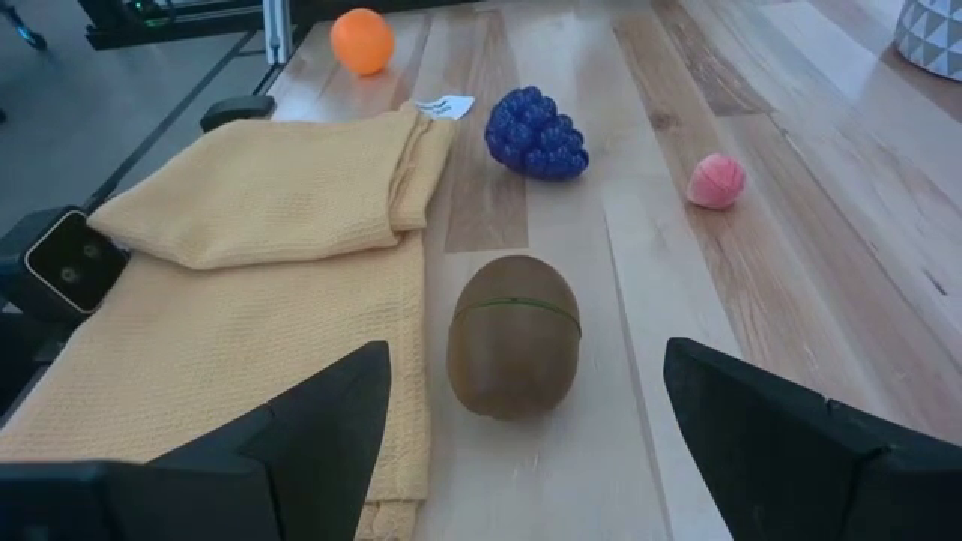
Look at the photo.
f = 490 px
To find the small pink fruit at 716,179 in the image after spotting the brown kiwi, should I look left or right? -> right
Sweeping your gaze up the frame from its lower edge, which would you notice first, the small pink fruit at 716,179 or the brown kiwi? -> the brown kiwi
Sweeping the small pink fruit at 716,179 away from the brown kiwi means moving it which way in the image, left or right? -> right
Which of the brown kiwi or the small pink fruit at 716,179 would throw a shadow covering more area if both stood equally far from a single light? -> the brown kiwi
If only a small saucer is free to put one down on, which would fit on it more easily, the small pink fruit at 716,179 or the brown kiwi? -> the small pink fruit
